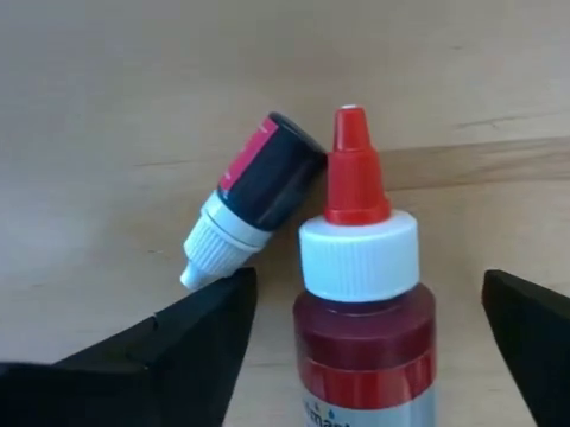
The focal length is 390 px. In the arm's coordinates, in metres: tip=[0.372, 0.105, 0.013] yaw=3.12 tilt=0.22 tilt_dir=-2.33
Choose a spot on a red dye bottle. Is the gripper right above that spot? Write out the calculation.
Red dye bottle: at (363, 320)
Going straight down, the gripper lands at: (371, 283)
Gap right in the picture ≈ -0.008 m
Gap up in the picture ≈ 0.001 m
Picture right, in the arm's axes = (cos(yaw), sin(yaw)) = (cos(3.12), sin(3.12)) = (-1.000, 0.022)
Picture up, in the arm's axes = (-sin(yaw), cos(yaw)) = (-0.022, -1.000)
Move = gap right × picture right + gap up × picture up = -0.008 × (-1.000, 0.022) + 0.001 × (-0.022, -1.000) = (0.008, -0.001) m
New position = tip + move = (0.372, 0.105) + (0.008, -0.001) = (0.380, 0.104) m
Distance to move = √(0.008² + (-0.001)²) = 0.008 m
Lined up (within 0.02 m)? 0.008 < 0.02, so yes
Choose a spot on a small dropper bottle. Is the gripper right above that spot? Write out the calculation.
Small dropper bottle: at (257, 189)
Going straight down, the gripper lands at: (371, 283)
Gap right in the picture ≈ -0.030 m
Gap up in the picture ≈ 0.028 m
Picture right, in the arm's axes = (cos(yaw), sin(yaw)) = (cos(3.12), sin(3.12)) = (-1.000, 0.022)
Picture up, in the arm's axes = (-sin(yaw), cos(yaw)) = (-0.022, -1.000)
Move = gap right × picture right + gap up × picture up = -0.030 × (-1.000, 0.022) + 0.028 × (-0.022, -1.000) = (0.029, -0.029) m
New position = tip + move = (0.372, 0.105) + (0.029, -0.029) = (0.401, 0.076) m
Distance to move = √(0.029² + (-0.029)²) = 0.041 m
Lined up (within 0.02 m)? 0.041 ≥ 0.02, so no
